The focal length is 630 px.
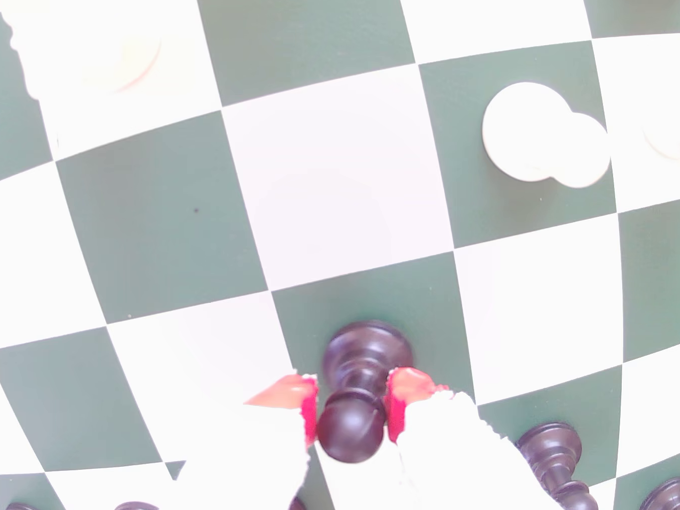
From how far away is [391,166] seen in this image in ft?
0.382

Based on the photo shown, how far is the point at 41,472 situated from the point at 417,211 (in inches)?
4.60

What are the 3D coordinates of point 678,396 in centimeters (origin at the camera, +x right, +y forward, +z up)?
(8.8, 13.5, -3.6)

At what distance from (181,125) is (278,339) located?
48 mm

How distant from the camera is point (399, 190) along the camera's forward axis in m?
0.118

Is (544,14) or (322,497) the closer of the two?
(544,14)

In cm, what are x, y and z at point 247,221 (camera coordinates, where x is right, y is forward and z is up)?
(-1.8, 11.9, 0.6)

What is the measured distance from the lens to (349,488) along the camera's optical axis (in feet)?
0.457

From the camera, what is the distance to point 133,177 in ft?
0.381

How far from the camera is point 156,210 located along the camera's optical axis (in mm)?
118

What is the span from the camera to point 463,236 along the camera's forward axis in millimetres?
121

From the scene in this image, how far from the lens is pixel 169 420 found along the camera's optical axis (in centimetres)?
13.3

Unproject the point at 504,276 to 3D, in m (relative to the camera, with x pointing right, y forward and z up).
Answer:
(0.034, 0.124, -0.004)

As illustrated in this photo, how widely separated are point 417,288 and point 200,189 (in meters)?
0.047

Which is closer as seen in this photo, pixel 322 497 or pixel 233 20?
pixel 233 20

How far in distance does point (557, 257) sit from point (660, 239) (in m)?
0.027

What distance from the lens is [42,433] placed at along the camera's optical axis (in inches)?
5.29

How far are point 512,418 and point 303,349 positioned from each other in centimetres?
5.1

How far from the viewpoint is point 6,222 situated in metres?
0.118

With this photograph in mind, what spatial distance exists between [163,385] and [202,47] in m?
0.072

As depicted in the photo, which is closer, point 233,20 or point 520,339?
point 233,20
